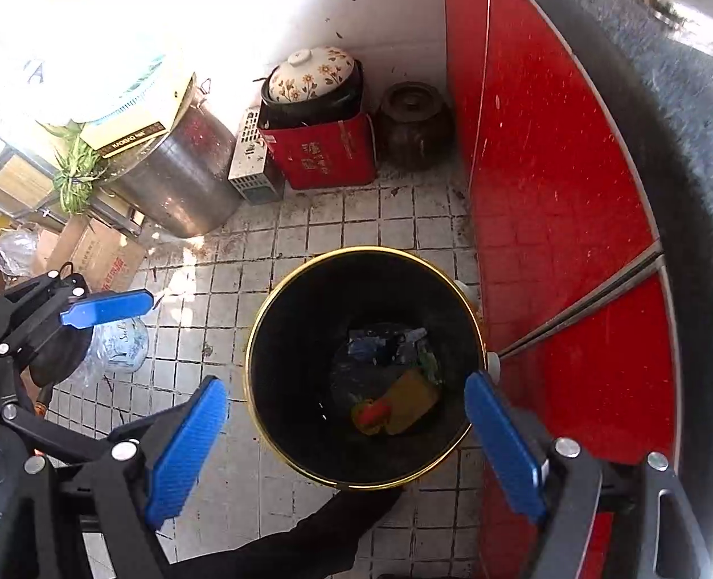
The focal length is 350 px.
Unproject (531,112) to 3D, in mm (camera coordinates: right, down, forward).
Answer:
(173, -173, 281)

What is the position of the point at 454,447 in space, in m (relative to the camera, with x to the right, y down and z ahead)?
(0.088, 0.141, 0.281)

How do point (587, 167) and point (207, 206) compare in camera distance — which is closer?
point (587, 167)

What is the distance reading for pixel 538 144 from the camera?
280 millimetres

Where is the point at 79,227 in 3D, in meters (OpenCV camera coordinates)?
(-0.856, -0.193, 0.822)

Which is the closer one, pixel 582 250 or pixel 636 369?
pixel 636 369

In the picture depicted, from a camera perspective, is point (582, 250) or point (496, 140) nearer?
point (582, 250)

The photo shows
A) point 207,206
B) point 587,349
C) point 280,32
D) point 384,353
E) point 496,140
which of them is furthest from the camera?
point 207,206

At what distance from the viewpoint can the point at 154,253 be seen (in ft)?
3.427

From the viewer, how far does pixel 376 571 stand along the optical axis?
0.643 metres

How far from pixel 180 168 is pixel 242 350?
0.497 metres

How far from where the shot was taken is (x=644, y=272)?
0.138m

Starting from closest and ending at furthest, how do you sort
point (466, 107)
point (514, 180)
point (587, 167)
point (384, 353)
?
point (587, 167) < point (514, 180) < point (384, 353) < point (466, 107)

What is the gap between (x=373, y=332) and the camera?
1.790 feet

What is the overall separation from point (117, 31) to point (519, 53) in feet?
2.595

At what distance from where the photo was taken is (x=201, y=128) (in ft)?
2.513

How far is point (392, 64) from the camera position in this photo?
812 mm

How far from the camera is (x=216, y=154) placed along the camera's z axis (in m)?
0.849

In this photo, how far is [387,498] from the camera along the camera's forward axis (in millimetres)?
660

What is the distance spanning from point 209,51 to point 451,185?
78.5cm

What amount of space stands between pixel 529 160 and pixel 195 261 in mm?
959

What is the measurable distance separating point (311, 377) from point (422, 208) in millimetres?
596

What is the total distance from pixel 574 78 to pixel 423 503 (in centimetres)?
81.0
